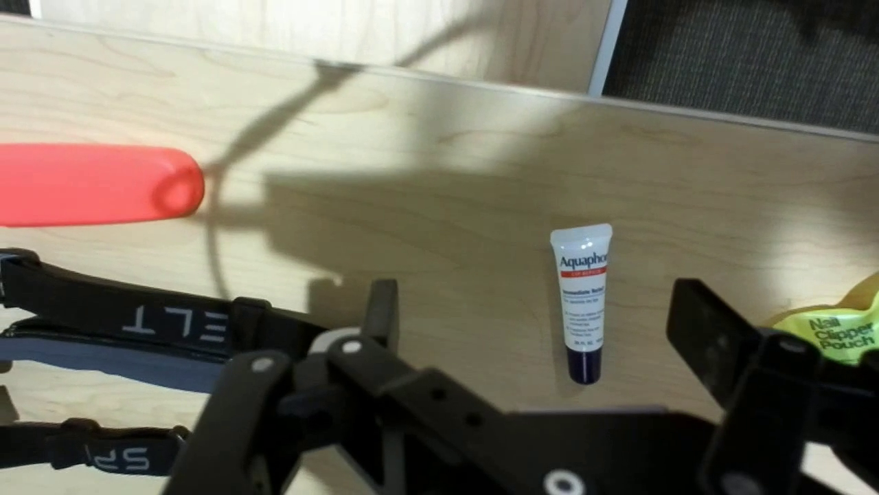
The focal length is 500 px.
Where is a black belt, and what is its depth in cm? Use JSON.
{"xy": [164, 320], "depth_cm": 26.1}
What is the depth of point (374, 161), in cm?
24.5
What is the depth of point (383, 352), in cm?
11.4
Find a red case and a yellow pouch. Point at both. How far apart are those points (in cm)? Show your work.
Red case: pixel (102, 183), depth ~ 25.1 cm
Yellow pouch: pixel (841, 330), depth ~ 24.2 cm
Gap across the image ~ 36.8 cm
Depth gap = 25.1 - 24.2 = 0.9 cm
Straight-line distance = sqrt(gap across the image**2 + depth gap**2) = sqrt(36.8**2 + 0.9**2) = 36.8 cm
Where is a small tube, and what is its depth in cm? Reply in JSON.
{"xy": [582, 302], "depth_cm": 24.4}
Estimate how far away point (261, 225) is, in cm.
26.3
